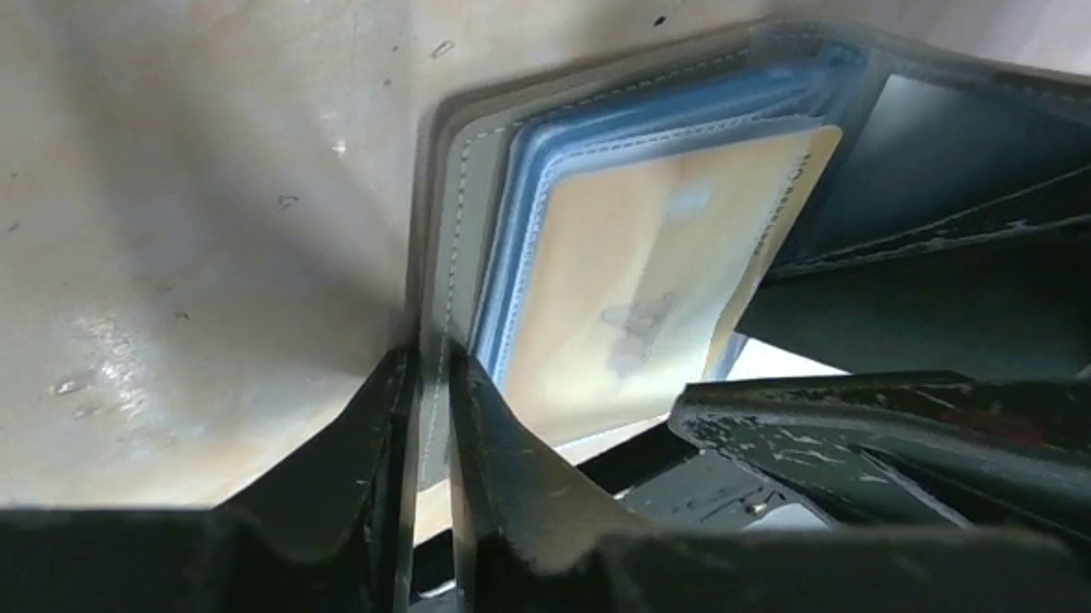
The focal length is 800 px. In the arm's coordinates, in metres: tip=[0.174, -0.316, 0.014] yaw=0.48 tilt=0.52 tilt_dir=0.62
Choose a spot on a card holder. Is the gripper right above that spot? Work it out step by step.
Card holder: pixel (462, 234)
Going straight down, the gripper lands at: (423, 370)
Error right in the picture ≈ 0.008 m
Error up in the picture ≈ 0.032 m
Picture right, in the arm's axes = (cos(yaw), sin(yaw)) = (cos(0.48), sin(0.48)) = (0.887, 0.462)
Picture up, in the arm's axes = (-sin(yaw), cos(yaw)) = (-0.462, 0.887)
Move = error right · picture right + error up · picture up = 0.008 · (0.887, 0.462) + 0.032 · (-0.462, 0.887) = (-0.008, 0.032) m
New position = tip + move = (0.174, -0.316) + (-0.008, 0.032) = (0.166, -0.284) m
Length of the move = √((-0.008)² + 0.032²) = 0.033 m
Lined up (within 0.02 m)? 0.033 ≥ 0.02, so no
